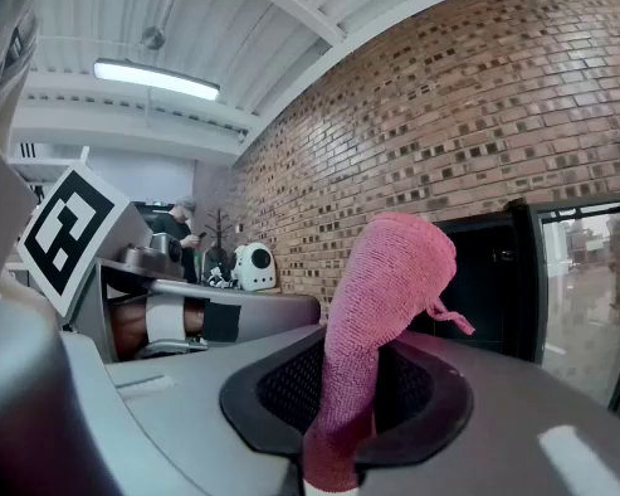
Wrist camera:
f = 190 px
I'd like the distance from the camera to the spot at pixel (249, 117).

227.2 cm

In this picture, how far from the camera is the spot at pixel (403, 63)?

70.9 cm

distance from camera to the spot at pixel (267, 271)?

166.2 cm

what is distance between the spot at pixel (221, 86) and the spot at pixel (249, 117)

59.6 cm

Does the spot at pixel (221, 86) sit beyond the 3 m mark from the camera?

No

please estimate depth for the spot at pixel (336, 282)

120.7 cm

